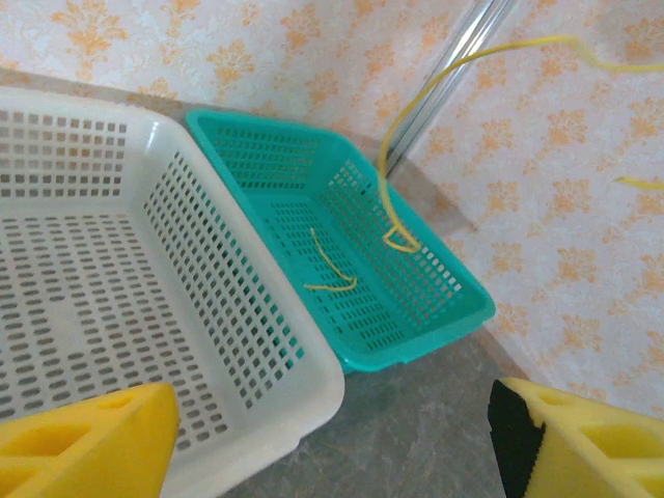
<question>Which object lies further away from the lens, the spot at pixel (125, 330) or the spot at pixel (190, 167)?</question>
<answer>the spot at pixel (190, 167)</answer>
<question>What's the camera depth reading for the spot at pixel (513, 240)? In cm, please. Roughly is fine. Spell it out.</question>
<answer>sixty-one centimetres</answer>
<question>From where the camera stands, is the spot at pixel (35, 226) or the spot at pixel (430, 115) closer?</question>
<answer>the spot at pixel (35, 226)</answer>
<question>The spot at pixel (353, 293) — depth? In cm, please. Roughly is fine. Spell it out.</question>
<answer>fifty-three centimetres</answer>
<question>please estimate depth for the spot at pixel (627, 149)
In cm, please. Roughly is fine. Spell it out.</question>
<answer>fifty centimetres</answer>
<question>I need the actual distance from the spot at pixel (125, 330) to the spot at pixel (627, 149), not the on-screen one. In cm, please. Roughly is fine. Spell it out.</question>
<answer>sixty centimetres</answer>
